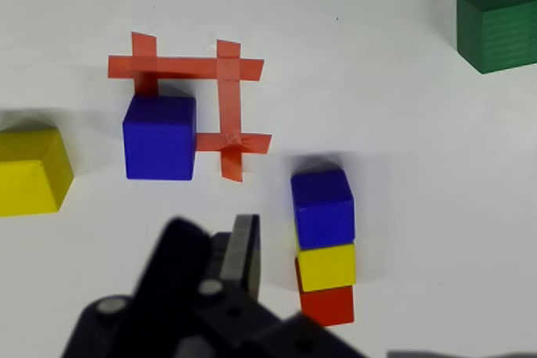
Q: For the blue block seen at x=159, y=123, is its width over 2 centimetres?
A: Yes.
Q: Please compute the straight-line distance between the blue block seen at x=159, y=123 and the yellow block seen at x=23, y=173.
A: 11.0 centimetres.
Q: Estimate the distance between the camera and the blue block seen at x=159, y=123.
A: 38.8 centimetres.
